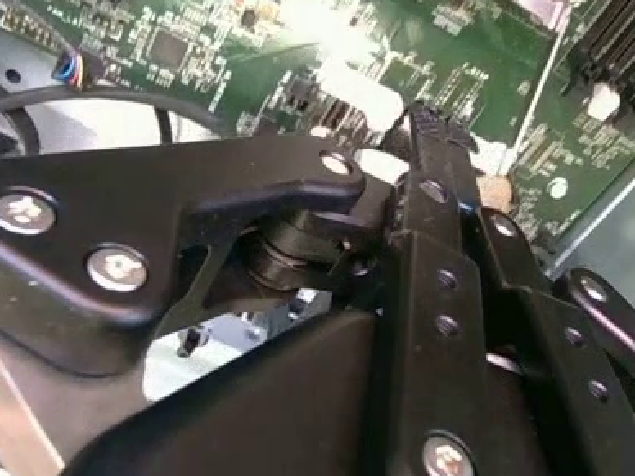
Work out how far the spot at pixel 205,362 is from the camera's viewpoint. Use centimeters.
Roughly 18.9 centimeters.
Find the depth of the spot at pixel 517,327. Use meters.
It's 0.096 meters away.
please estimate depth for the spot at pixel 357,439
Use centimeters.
It's roughly 6.9 centimeters from the lens.
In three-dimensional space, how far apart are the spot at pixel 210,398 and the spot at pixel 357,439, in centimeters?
Just about 1.6 centimeters.
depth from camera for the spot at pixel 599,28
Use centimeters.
About 19.3 centimeters.
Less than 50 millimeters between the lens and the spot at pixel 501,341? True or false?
false
